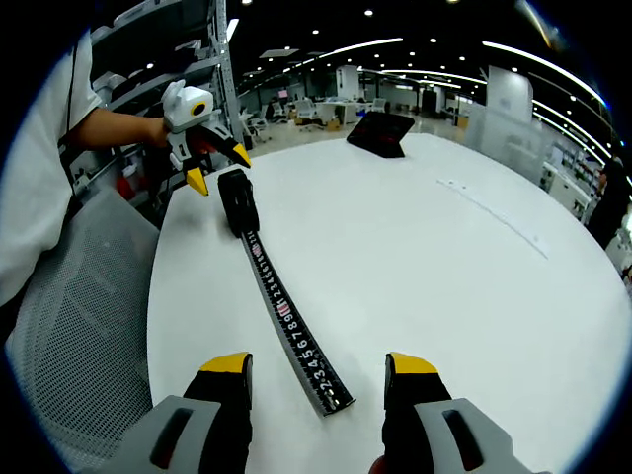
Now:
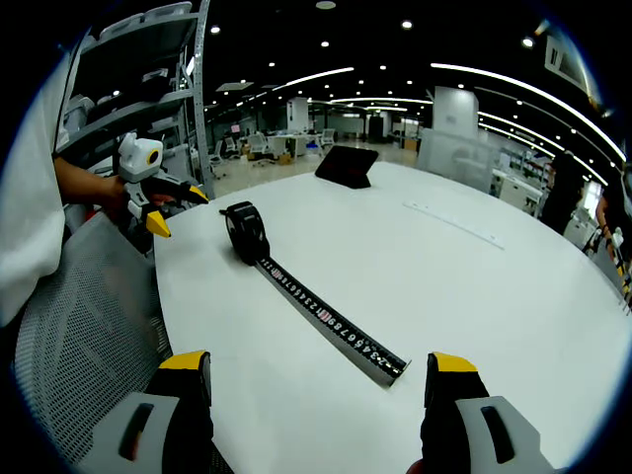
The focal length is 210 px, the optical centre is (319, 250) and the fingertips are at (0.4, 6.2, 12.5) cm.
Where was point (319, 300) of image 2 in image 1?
[283, 289]
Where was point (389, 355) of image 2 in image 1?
[336, 381]
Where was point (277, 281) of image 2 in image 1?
[254, 259]
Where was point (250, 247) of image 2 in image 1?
[237, 218]
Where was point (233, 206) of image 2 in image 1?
[227, 173]
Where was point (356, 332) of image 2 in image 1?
[309, 338]
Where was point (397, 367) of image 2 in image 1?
[340, 399]
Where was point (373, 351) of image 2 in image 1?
[320, 368]
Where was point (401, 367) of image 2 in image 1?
[344, 401]
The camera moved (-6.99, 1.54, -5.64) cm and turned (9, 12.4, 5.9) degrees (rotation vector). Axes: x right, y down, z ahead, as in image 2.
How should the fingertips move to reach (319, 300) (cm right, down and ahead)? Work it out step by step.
Same point in image 1: (283, 289)
Lens distortion: small
Corrected for the turn = (283, 289) rotated by (-9, -12.4, -5.9) degrees = (237, 335)
Shift in x = 237 - 319 = -82 px
Pixels from centre = 237 - 319 = -82 px
Depth = (focal length * move right - pixels from centre * move ahead) / shift = (210 * (-6.99) - (-82) * (-5.64)) / (-82) = (-1467.9 - 462.48) / (-82) = -1930.38 / (-82) = 23.5 cm
Right of the camera = (x - centre x) * depth / focal length = (319 - 319) * 23.5 / 210 = 0.0 cm
Down from the camera = (y - centre y) * depth / focal length = (300 - 250) * 23.5 / 210 = 5.6 cm
Offset = (right, down, depth) - fingertips = (0.0, 5.6, 23.5) - (0.4, 6.2, 12.5) = (-0.4, -0.6, 11.0) cm
Between the fingers? no
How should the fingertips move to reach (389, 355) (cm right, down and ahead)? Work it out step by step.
Same point in image 1: (336, 381)
Lens distortion: too large to triangulate
Depth by eye ~ 17.2 cm
Right of the camera ~ 6.6 cm
Down from the camera ~ 9.9 cm
Offset = (right, down, depth) - fingertips = (6.6, 9.9, 17.2) - (0.4, 6.2, 12.5) = (6.2, 3.7, 4.7) cm
Between the fingers? no
